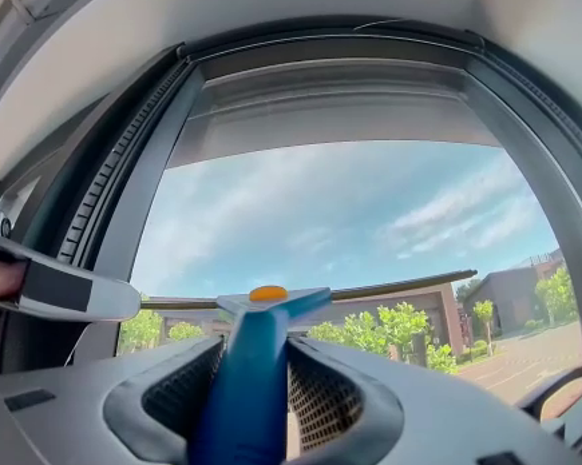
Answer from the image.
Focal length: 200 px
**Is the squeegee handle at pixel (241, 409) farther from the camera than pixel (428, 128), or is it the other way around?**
pixel (428, 128)

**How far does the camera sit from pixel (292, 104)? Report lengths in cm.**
49.9 cm

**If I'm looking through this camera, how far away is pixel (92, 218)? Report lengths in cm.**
15.5 cm

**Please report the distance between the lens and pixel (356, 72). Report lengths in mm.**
478 mm

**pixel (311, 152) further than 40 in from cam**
no

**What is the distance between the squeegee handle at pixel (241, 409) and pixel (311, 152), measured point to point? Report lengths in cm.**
46.1 cm

